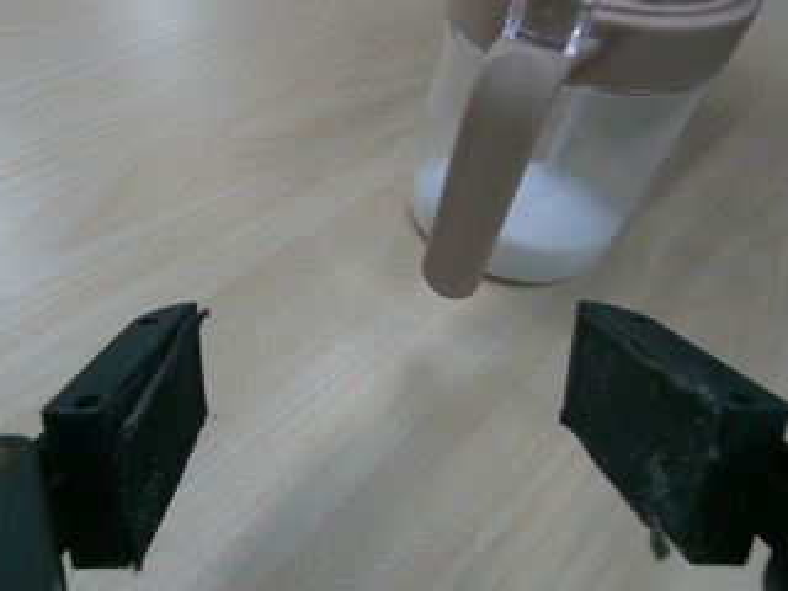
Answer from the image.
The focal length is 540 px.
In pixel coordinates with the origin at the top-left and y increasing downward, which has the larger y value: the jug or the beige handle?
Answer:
the jug
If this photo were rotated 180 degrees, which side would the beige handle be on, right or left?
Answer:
left
